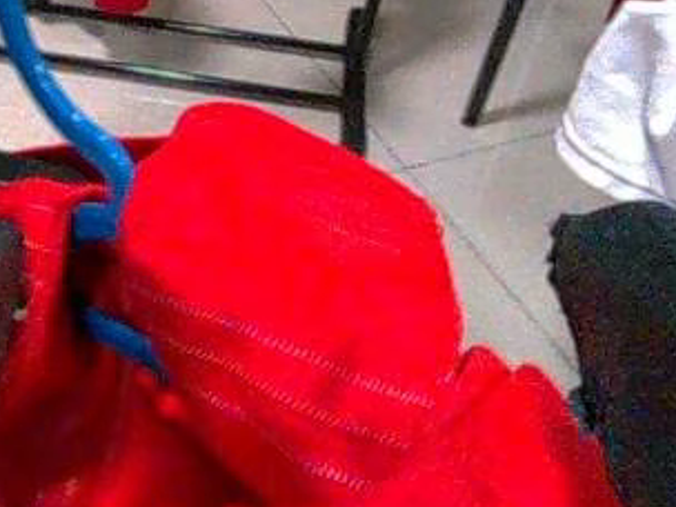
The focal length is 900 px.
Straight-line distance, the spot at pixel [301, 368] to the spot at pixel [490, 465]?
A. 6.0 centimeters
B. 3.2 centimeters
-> B.
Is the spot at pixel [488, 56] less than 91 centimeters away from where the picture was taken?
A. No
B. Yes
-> A.
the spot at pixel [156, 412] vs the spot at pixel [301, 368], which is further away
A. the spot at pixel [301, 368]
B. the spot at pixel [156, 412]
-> B.
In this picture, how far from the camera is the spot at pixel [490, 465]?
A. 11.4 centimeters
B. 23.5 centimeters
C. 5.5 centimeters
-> A.
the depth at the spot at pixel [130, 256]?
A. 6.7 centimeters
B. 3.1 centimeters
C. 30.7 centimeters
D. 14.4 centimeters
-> D.
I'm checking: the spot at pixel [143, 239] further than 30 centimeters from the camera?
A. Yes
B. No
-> B.
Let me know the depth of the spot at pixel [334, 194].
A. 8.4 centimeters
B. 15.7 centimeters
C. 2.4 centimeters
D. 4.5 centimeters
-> B.
